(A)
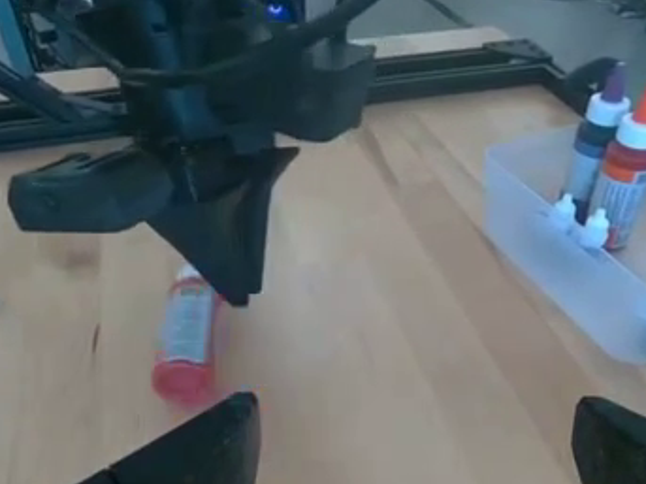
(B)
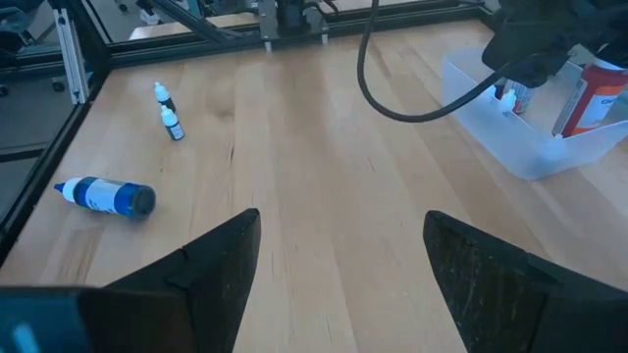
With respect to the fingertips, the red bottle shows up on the right side of the frame.
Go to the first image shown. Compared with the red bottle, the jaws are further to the right in the image.
